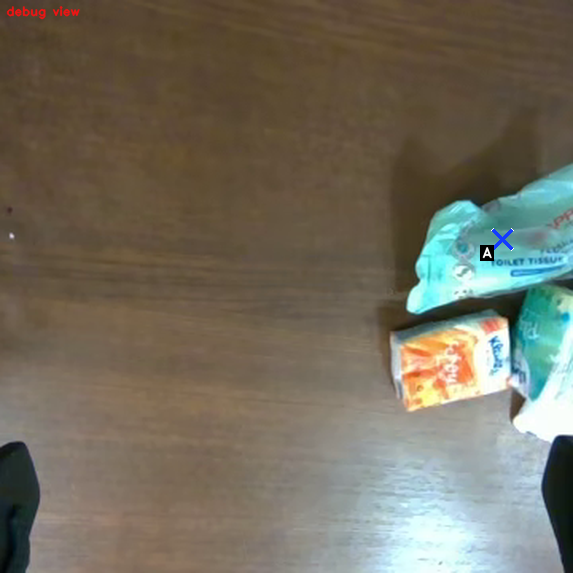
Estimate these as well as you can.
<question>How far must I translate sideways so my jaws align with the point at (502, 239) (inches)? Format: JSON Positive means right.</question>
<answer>{"right_in": 5}</answer>
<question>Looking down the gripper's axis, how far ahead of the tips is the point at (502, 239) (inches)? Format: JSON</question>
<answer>{"answer_in": 9}</answer>
